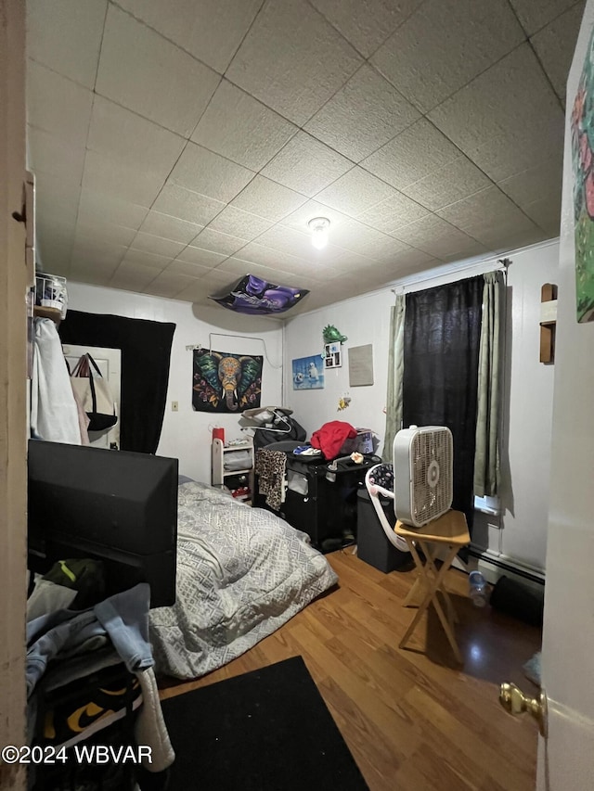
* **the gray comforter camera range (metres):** 2.28
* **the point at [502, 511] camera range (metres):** 2.75
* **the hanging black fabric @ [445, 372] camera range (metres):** 2.96
